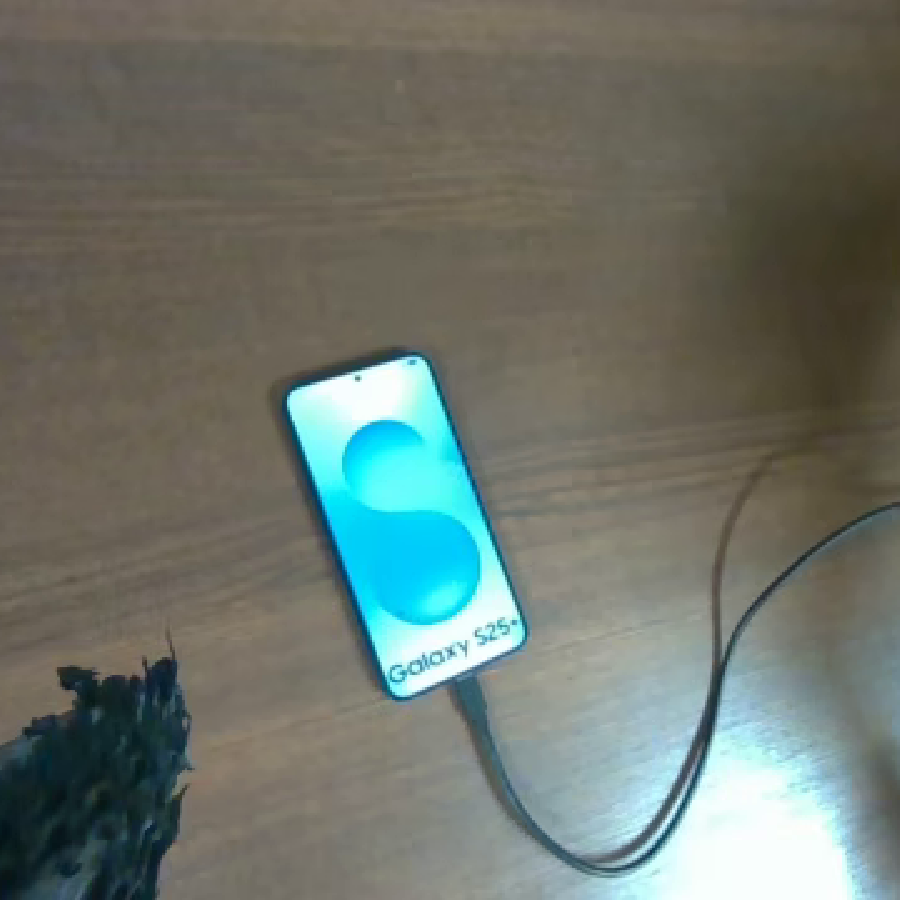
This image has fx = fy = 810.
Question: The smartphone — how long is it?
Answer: 159 mm

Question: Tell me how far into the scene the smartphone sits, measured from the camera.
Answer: 397 mm

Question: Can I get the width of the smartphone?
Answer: 71 mm

